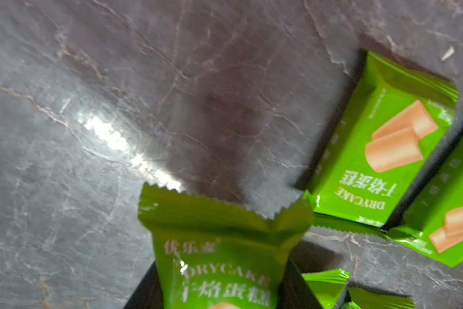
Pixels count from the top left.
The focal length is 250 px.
Operator: Does the green packet seen at (396, 122) stay within the width that fits between gripper fingers opened to 21 mm?
1. Yes 2. No
Robot: 2
Operator: For the green packet seen at (396, 122) to end up horizontally centred in the image, which way sideways does it need to move?
1. right 2. left
Robot: 2
